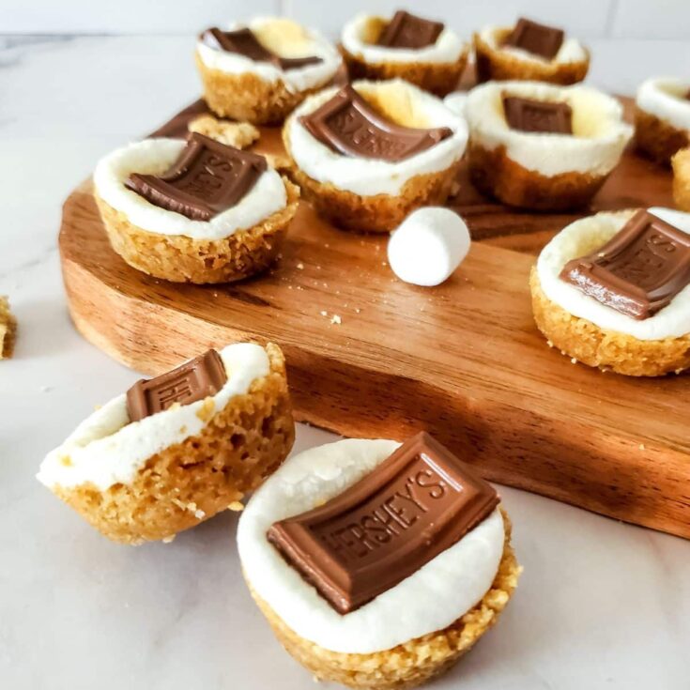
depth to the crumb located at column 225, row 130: 308 millimeters.
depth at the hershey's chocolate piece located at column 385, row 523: 206 millimeters.
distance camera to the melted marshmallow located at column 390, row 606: 195 millimeters.
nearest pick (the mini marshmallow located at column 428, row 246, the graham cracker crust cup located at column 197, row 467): The graham cracker crust cup.
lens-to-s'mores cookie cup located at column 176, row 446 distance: 210 millimeters.
